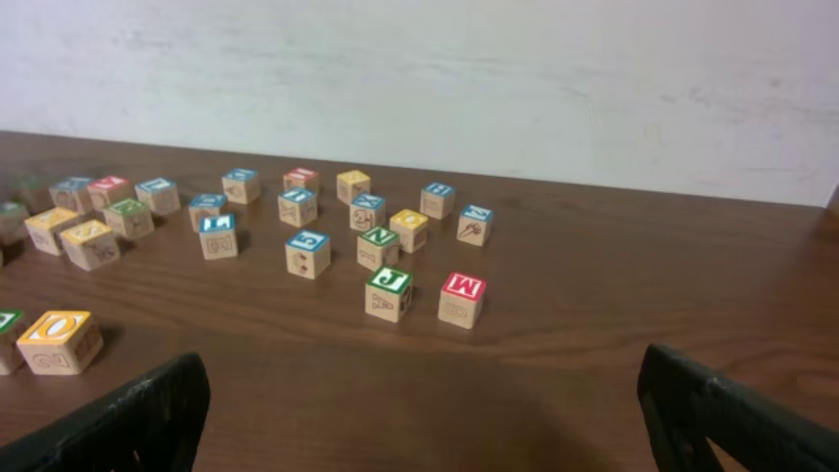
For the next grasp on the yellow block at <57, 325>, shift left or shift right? I'd say left.
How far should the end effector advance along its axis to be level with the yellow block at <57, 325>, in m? 0.154 m or so.
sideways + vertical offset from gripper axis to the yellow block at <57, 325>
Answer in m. Move 0.238 m left and 0.100 m down.
